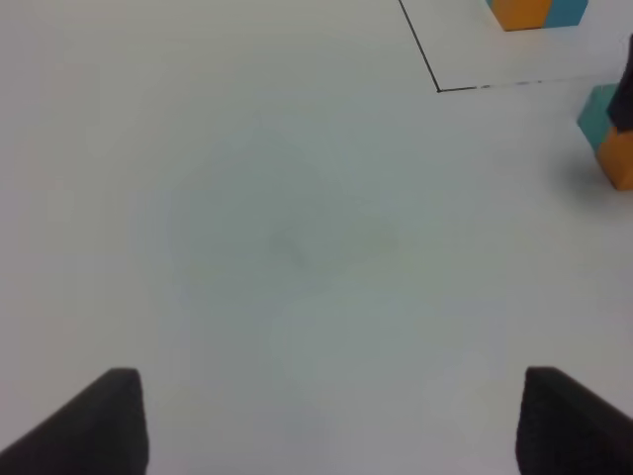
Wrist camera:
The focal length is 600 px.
Input: how far away is the spot at (x=183, y=100) from the camera in this shot
Reply in plain English.
Output: Somewhere near 52.6 cm.
Input: How much further from the camera does the spot at (x=399, y=167) appear to be than the spot at (x=471, y=387)? Reply in plain English.
Output: My estimate is 10.8 cm.
Input: is the spot at (x=92, y=190) nearer to camera compared to the spot at (x=625, y=366)
Return a boolean.
Output: False
Input: Next, the distance between the teal cube at (x=596, y=113) and the spot at (x=256, y=237). Reply in plain English.
Output: They're about 28.9 cm apart.
Input: I'd like the distance from the camera to the teal cube at (x=596, y=113). Reply in plain English.
Output: Somewhere near 48.4 cm.
Input: What's the length of the vector from the spot at (x=92, y=190) to the spot at (x=471, y=387)? Reply in plain English.
Output: I'd say 31.1 cm.
